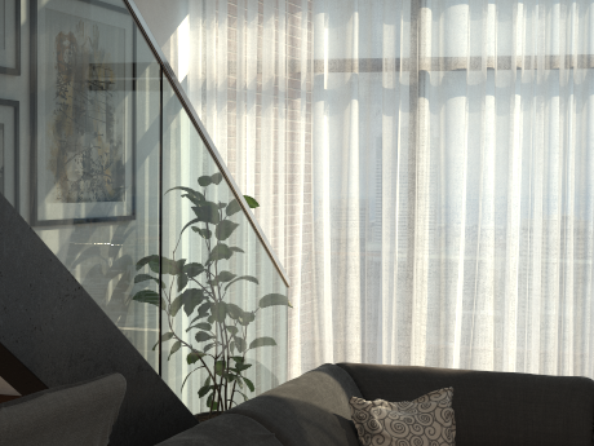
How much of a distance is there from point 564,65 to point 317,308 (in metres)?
1.73

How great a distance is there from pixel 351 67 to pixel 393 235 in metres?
0.88

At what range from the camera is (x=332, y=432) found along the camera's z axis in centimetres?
359

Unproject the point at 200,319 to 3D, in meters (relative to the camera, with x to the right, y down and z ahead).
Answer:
(-0.30, 0.30, 3.55)

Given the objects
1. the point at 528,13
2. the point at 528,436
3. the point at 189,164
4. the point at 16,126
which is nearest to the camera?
the point at 16,126

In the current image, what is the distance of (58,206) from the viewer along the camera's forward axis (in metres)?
2.77

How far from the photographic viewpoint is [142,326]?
319cm

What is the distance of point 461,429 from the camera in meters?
3.85

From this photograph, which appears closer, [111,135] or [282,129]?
[111,135]

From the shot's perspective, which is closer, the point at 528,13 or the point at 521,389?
the point at 521,389

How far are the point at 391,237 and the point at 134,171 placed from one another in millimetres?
2637

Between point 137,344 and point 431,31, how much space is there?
9.50ft

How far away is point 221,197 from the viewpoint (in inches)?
145

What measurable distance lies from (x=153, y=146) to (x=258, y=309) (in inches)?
38.3

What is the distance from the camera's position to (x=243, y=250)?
3.86 m

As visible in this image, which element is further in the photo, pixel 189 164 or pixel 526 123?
pixel 526 123

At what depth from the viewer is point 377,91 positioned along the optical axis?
573cm

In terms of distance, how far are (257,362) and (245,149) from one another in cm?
211

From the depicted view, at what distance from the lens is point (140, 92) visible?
315 centimetres

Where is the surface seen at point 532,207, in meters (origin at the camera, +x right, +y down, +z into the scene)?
(1.15, -0.08, 5.51)

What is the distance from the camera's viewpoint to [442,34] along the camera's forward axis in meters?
5.58

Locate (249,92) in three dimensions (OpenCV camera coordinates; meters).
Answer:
(-0.24, -0.66, 5.83)

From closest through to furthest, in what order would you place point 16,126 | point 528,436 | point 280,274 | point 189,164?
point 16,126 → point 189,164 → point 528,436 → point 280,274
